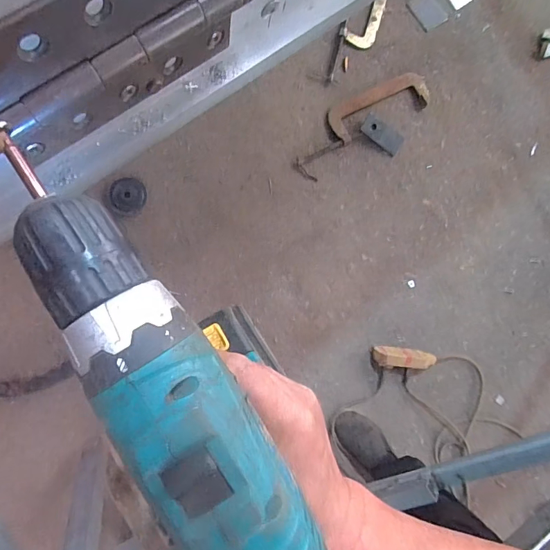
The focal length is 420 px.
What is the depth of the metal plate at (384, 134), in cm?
117.9
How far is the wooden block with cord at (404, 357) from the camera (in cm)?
112.0
